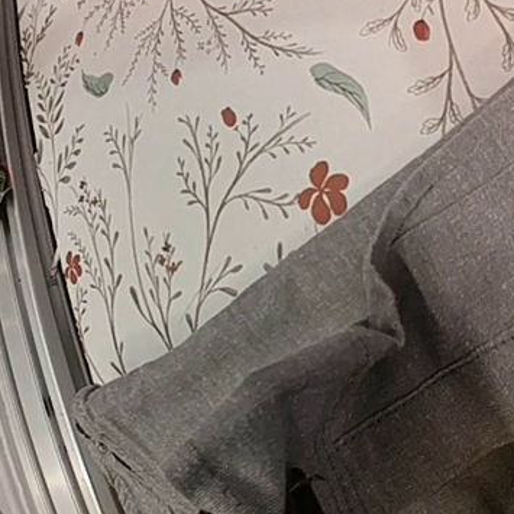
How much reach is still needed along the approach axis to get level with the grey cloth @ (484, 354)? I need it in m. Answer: 0.03
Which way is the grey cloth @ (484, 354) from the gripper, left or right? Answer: right
